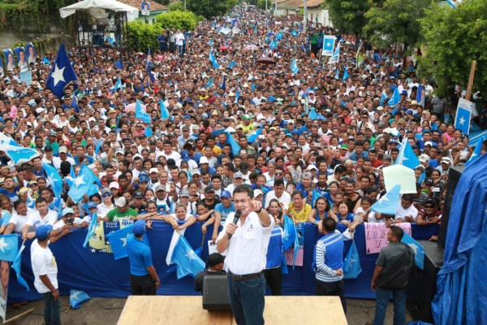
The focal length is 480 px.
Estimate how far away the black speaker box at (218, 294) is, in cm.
460.2
